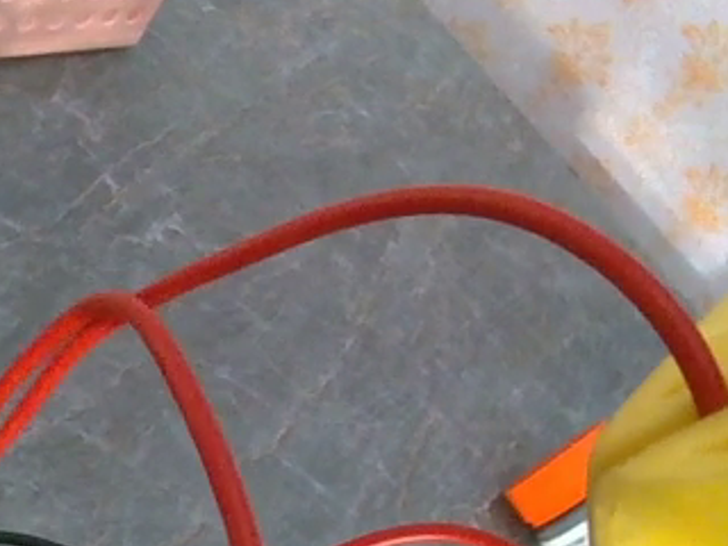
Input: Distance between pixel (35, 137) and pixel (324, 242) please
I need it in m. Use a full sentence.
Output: The Euclidean distance from pixel (35, 137) to pixel (324, 242) measures 0.137 m.
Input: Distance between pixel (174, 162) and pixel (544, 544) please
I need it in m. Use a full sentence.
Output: The Euclidean distance from pixel (174, 162) to pixel (544, 544) measures 0.225 m.
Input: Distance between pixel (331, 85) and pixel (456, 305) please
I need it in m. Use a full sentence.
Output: The Euclidean distance from pixel (331, 85) to pixel (456, 305) measures 0.152 m.
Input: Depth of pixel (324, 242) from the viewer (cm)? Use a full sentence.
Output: The depth of pixel (324, 242) is 42.0 cm.
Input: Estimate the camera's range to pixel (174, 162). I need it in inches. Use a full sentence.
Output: Pixel (174, 162) sits 15.5 in from the camera.
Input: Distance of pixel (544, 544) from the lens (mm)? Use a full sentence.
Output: From the viewpoint of this photo, pixel (544, 544) is 361 mm away.
